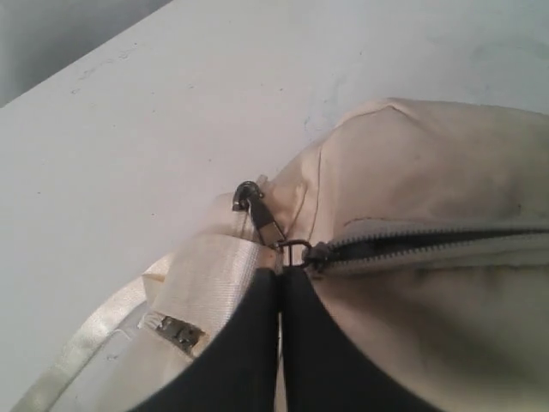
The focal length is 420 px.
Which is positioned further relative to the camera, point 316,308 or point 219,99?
point 219,99

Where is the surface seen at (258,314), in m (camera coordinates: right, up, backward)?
(-0.003, -0.027, -0.090)

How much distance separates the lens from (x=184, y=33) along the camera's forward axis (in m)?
0.520

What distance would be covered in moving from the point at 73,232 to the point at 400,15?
0.452 m

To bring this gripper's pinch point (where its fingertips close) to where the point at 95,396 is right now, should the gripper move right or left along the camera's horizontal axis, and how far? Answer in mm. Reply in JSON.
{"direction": "left", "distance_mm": 117}

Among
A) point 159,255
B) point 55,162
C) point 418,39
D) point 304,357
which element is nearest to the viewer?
point 304,357

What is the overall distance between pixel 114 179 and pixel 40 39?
0.230m

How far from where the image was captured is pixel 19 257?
0.354 metres

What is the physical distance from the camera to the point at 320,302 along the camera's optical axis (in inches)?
3.77

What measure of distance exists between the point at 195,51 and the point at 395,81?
0.765 ft

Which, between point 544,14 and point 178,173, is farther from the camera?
point 544,14

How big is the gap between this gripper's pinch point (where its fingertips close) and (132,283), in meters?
0.219

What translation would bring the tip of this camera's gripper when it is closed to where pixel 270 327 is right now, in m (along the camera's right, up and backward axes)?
(-0.002, 0.003, 0.033)

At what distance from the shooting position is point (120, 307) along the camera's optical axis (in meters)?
0.304

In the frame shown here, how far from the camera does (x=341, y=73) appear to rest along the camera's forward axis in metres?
0.473

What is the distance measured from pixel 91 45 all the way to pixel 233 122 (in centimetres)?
26.0

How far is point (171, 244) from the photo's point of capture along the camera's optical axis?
0.349 metres

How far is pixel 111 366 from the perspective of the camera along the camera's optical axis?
28.8 centimetres

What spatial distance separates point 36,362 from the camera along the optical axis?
301 mm

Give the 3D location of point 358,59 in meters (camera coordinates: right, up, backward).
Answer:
(0.097, 0.146, -0.487)

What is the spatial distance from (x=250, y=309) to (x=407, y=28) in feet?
1.674

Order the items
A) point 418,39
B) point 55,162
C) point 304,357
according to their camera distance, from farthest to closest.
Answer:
point 418,39 > point 55,162 > point 304,357

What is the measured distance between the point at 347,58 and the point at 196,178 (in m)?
0.232

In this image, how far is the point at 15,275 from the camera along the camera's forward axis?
13.55 inches

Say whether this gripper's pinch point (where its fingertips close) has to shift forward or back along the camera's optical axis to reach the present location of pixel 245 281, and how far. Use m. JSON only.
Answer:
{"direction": "forward", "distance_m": 0.111}

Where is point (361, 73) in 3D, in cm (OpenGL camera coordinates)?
(9.8, 12.7, -47.3)
